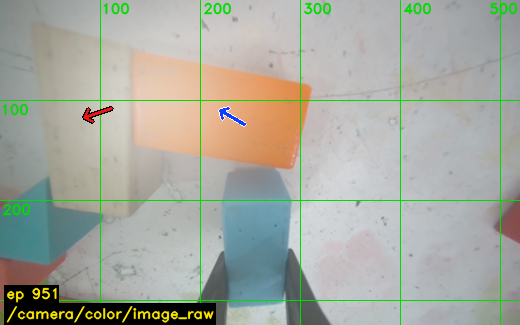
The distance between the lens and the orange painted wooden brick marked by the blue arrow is six centimetres.
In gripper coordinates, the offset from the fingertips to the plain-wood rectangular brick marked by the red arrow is six centimetres left, seven centimetres up and zero centimetres back.
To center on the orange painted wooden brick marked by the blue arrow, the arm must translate left.
